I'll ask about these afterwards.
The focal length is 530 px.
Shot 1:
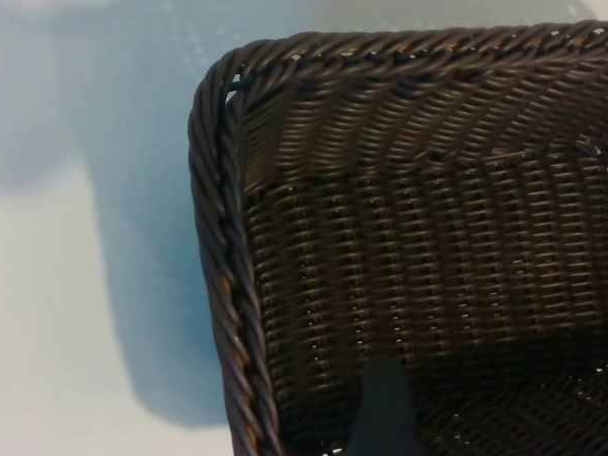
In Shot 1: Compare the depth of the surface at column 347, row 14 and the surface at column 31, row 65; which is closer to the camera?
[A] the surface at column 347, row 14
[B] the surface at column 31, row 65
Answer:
[B]
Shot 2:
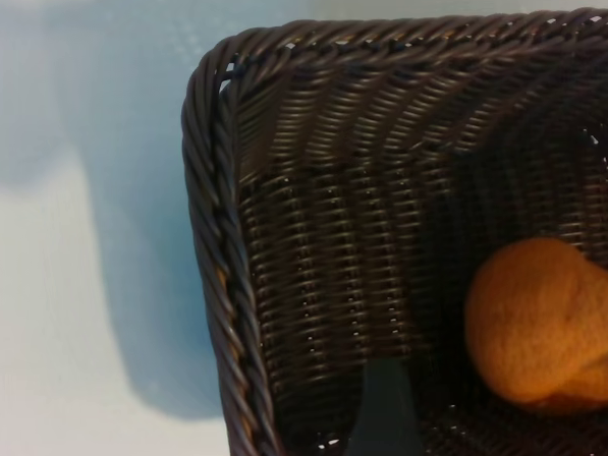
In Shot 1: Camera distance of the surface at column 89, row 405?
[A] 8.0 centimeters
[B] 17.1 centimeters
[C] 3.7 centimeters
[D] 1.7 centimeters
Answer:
[B]
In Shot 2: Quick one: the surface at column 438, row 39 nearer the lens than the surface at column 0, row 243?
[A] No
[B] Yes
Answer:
[B]
